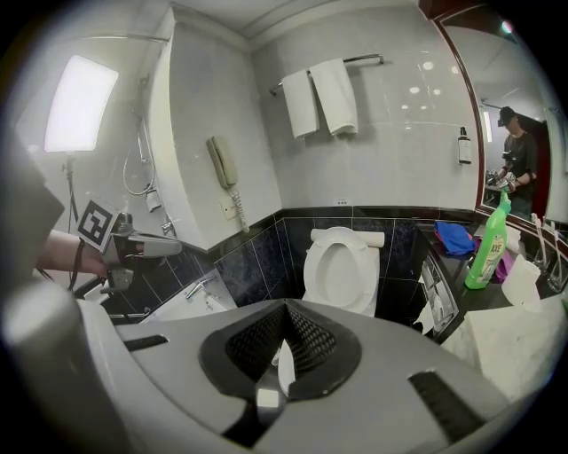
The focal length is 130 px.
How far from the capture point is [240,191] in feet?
2.037

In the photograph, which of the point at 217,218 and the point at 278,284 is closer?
the point at 217,218

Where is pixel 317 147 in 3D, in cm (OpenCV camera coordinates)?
(16.7, -43.5, 65.3)

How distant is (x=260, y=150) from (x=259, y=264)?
2.207ft

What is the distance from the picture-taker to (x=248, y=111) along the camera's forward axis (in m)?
0.607

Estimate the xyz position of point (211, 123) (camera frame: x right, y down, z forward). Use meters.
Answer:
(-0.322, -0.452, 0.451)

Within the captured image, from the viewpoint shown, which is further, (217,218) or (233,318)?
(217,218)

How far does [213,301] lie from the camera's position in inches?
34.30

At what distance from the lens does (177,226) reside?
612 mm

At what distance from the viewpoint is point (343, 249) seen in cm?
59.2

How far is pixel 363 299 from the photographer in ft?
1.731

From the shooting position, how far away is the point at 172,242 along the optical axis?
0.630 feet

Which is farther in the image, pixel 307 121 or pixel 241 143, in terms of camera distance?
pixel 241 143

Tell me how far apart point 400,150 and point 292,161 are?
578 mm

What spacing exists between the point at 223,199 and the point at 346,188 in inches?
24.10

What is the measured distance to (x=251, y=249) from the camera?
0.702 metres

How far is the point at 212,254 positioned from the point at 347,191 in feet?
2.365
